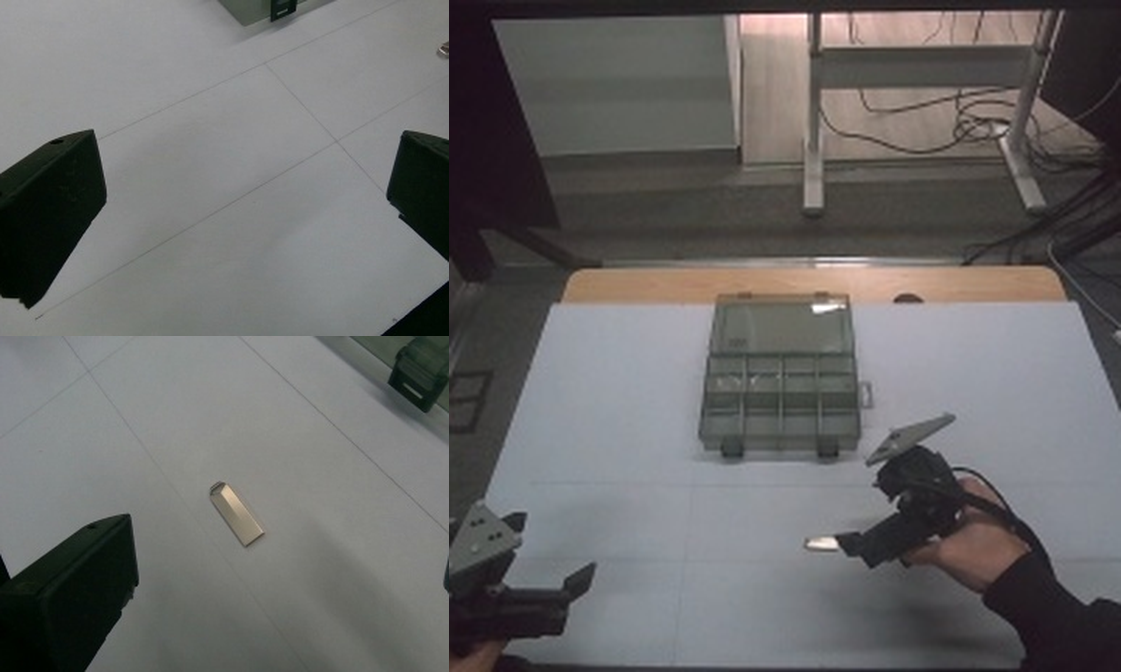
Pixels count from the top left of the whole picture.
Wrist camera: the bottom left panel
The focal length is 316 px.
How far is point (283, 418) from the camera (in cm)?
18.3
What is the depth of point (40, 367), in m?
0.227
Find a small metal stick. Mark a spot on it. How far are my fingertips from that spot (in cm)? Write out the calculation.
Where the fingertips would meet: at (284, 527), depth ~ 11.2 cm
Small metal stick: at (236, 514), depth ~ 17.0 cm
Ahead = object depth - fingertip depth = 17.0 - 11.2 = 5.8 cm
Right of the fingertips ~ -2.1 cm
Down from the fingertips ~ -0.4 cm
Total distance = sqrt(ahead**2 + right**2 + down**2) = sqrt(5.8**2 + (-2.1)**2 + (-0.4)**2) = 6.2 cm
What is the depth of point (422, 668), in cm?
13.6
